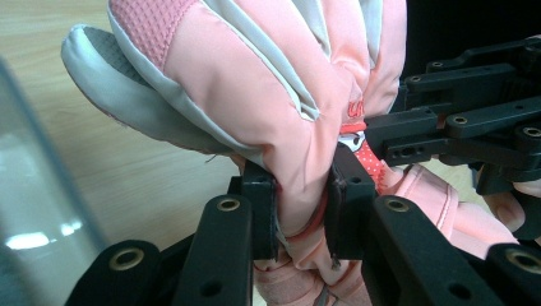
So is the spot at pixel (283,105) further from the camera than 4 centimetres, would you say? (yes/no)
yes
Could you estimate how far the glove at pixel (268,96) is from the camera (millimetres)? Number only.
76
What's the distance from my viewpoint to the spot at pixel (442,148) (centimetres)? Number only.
11.1
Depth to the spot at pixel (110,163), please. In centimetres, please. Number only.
24.2
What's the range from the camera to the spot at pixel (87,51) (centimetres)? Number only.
8.1
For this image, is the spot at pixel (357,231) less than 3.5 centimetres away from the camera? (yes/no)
no
